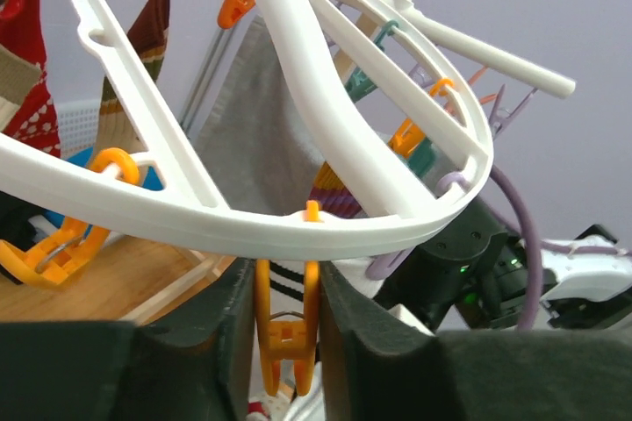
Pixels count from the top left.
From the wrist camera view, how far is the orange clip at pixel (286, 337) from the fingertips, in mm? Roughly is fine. I'd put it at 39 mm.
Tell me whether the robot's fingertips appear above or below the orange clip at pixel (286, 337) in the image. In the image, the robot's fingertips are above the orange clip at pixel (286, 337).
